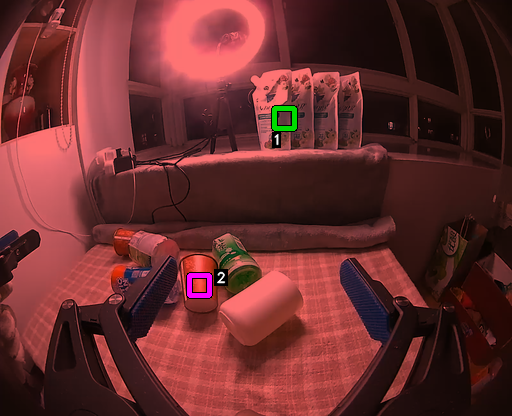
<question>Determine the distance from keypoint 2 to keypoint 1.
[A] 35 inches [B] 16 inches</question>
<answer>B</answer>
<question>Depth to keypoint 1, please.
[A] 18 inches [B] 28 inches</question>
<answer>A</answer>
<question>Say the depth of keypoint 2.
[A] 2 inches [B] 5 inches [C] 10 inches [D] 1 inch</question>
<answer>C</answer>
